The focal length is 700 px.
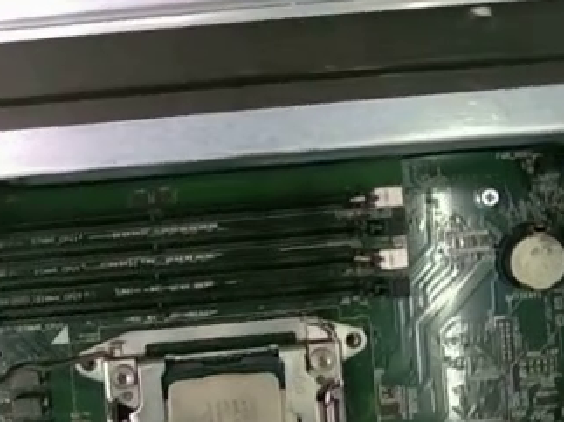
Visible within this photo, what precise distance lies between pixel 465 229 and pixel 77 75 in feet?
0.62

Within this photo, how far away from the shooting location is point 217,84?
0.10 metres

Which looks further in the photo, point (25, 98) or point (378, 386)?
point (378, 386)

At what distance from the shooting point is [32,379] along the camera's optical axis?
8.97 inches

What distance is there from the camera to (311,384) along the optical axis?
24.0 cm

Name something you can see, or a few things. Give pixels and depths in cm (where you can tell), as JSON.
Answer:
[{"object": "green motherboard", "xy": [461, 389], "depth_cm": 25.5}, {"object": "thin wire lever", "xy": [55, 361]}, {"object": "memory sockets", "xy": [182, 260], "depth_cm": 24.0}]

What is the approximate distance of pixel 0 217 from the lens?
0.766 ft

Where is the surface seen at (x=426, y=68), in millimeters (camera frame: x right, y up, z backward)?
(19, 19, -99)

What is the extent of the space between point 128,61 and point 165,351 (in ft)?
0.53

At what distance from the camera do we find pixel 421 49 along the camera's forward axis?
0.322 ft

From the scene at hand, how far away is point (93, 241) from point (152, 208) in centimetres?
2.4

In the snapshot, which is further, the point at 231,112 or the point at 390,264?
the point at 390,264

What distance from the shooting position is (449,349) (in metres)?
0.25

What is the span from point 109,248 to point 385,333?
0.10 m

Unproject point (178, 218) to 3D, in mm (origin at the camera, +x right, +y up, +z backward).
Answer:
(-36, -3, -241)

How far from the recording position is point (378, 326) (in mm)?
251

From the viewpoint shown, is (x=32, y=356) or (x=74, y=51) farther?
(x=32, y=356)

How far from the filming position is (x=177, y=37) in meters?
0.09
